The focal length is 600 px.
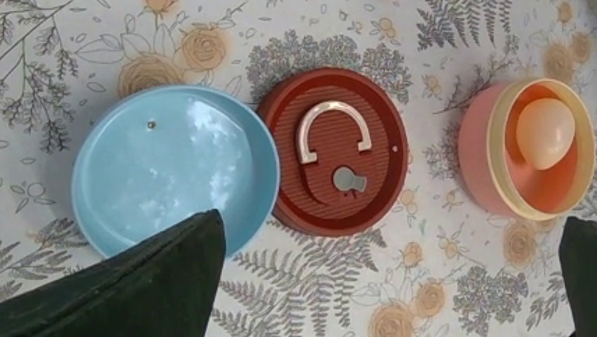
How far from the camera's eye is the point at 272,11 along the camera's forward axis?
411 millimetres

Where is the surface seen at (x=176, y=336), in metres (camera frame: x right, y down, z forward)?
(-0.023, 0.033, 0.125)

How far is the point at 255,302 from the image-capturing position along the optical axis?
1.311 feet

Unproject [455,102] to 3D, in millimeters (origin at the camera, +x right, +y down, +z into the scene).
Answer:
(129, -54, 476)

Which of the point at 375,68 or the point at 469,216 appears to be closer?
the point at 375,68

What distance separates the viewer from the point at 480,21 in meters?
0.491

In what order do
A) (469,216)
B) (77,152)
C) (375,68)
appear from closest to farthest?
(77,152)
(375,68)
(469,216)

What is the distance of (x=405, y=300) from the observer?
17.71 inches

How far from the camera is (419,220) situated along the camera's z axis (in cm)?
45.7

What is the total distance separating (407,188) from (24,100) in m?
0.257

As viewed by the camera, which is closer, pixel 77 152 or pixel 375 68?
pixel 77 152

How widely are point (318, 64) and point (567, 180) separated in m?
0.235

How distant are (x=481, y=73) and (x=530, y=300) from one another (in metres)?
0.205

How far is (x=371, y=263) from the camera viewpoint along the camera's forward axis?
0.438 metres

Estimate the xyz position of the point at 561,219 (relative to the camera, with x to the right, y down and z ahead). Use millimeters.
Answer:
(244, 48, 527)

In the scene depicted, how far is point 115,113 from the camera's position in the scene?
0.333 meters

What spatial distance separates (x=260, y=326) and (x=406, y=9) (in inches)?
10.15

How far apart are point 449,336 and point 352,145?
0.179 meters

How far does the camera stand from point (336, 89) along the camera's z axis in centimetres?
41.6

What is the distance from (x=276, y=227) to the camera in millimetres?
407

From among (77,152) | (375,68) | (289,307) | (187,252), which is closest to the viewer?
(187,252)

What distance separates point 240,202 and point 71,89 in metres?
0.113

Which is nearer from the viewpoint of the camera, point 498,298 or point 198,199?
point 198,199
